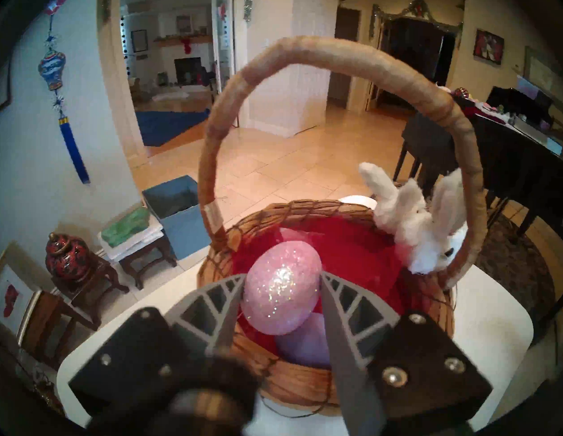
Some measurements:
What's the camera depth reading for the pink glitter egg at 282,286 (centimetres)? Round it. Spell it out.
eleven centimetres

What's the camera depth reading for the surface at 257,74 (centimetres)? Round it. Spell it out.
eleven centimetres

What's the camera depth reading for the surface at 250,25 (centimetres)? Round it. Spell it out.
two hundred forty-one centimetres

